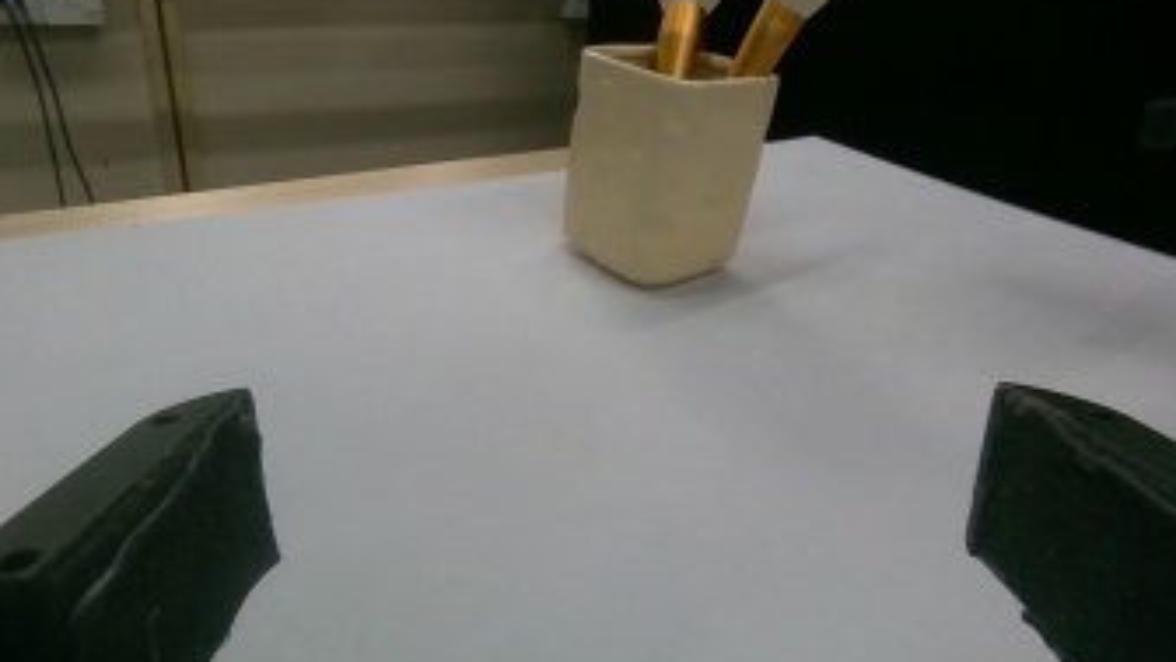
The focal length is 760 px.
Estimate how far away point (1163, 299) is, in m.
0.470
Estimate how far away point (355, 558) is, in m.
0.228
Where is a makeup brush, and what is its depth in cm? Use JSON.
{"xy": [757, 57], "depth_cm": 37.8}
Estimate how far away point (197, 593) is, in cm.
7.8
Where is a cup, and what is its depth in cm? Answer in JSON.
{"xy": [670, 131], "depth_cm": 35.4}
